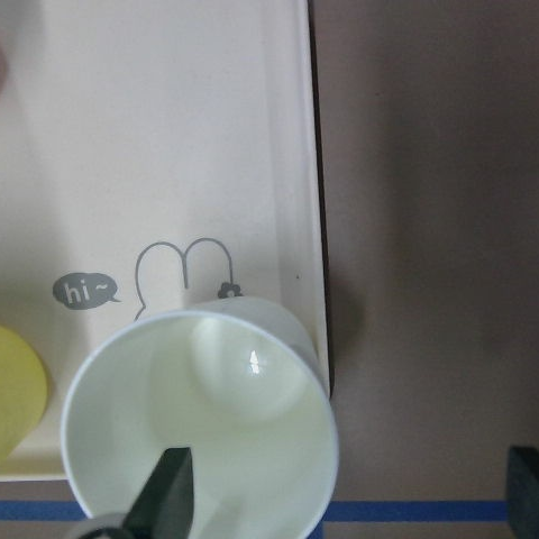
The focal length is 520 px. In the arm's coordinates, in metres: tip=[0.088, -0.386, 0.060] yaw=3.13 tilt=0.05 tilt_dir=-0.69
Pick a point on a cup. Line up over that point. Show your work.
Cup: pixel (218, 376)
Spot straight below the gripper: (350, 390)
Error right in the picture ~ -0.058 m
Error up in the picture ~ 0.006 m
Picture right, in the arm's axes = (cos(yaw), sin(yaw)) = (cos(3.13), sin(3.13)) = (-1.000, 0.012)
Picture up, in the arm's axes = (-sin(yaw), cos(yaw)) = (-0.012, -1.000)
Move = error right * picture right + error up * picture up = -0.058 * (-1.000, 0.012) + 0.006 * (-0.012, -1.000) = (0.058, -0.007) m
Goal = tip + move = (0.088, -0.386) + (0.058, -0.007) = (0.146, -0.393) m
Distance to move = sqrt(0.058**2 + (-0.007)**2) = 0.058 m
Lined up before moving (within 0.02 m)? 0.058 >= 0.02, so no
